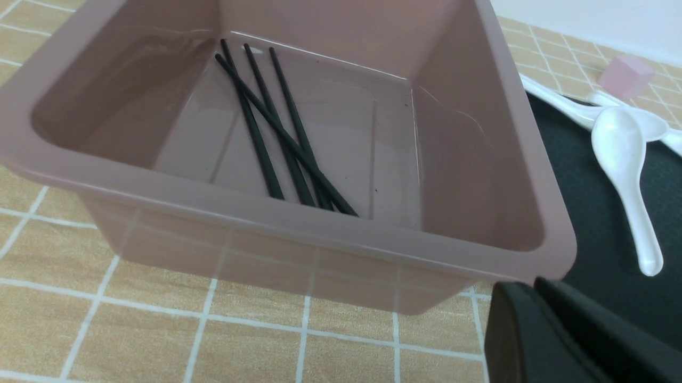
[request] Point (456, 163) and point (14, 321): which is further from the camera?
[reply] Farther: point (456, 163)
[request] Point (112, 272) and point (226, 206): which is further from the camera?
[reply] Farther: point (112, 272)
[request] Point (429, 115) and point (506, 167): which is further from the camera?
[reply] Farther: point (429, 115)
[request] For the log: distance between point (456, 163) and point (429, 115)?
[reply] Looks like 7.8 centimetres.
